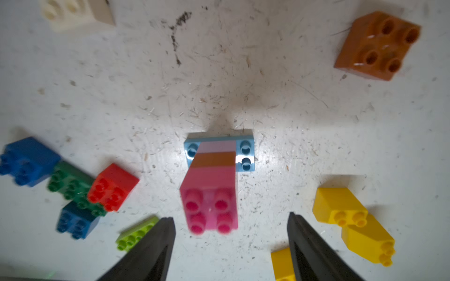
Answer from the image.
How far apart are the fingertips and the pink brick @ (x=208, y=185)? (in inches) 1.1
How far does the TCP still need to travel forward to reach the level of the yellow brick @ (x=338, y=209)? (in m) 0.038
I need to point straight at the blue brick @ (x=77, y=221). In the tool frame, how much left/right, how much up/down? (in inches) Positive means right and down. -6.4, 2.5
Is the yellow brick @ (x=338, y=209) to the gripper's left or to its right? right
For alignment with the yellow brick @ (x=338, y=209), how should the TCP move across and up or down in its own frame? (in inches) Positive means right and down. 3.9, 1.1
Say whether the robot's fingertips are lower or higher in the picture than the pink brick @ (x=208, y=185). lower
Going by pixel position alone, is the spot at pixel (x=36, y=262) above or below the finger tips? below
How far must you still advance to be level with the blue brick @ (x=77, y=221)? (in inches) 1.9
